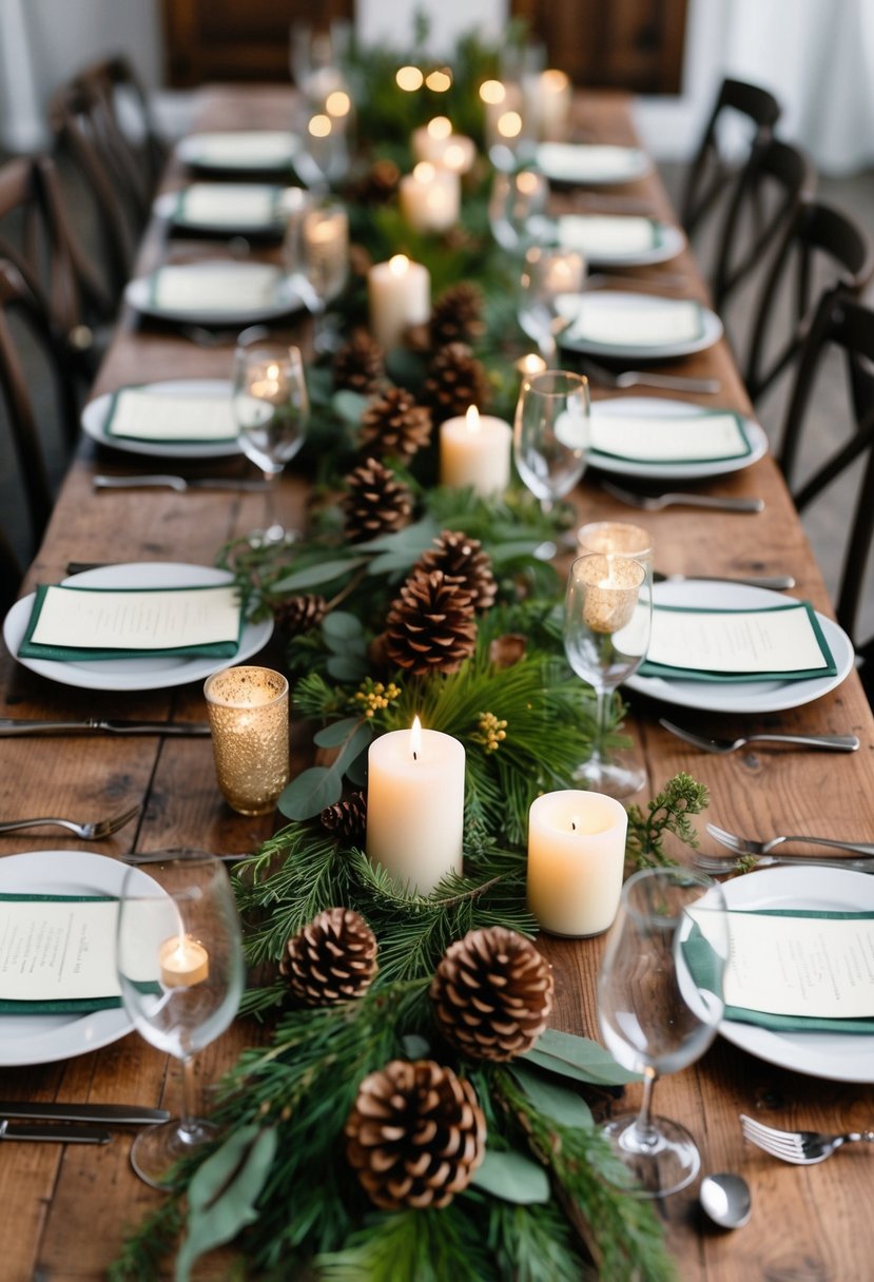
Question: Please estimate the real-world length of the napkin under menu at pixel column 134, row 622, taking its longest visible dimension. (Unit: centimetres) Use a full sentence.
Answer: Measured along its longest side, the napkin under menu at pixel column 134, row 622 is about 21.4 cm.

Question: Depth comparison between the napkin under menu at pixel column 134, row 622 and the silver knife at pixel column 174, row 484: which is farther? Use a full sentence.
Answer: Comparing the napkin under menu at pixel column 134, row 622 with the silver knife at pixel column 174, row 484, the object at greater depth is the silver knife.

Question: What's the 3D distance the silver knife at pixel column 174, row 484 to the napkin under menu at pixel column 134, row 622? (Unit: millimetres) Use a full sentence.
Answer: The napkin under menu at pixel column 134, row 622 lies at a distance from the silver knife at pixel column 174, row 484 of about 367 mm.

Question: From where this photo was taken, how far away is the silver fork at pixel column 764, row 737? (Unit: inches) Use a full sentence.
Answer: The silver fork at pixel column 764, row 737 is at a depth of 81.0 in.

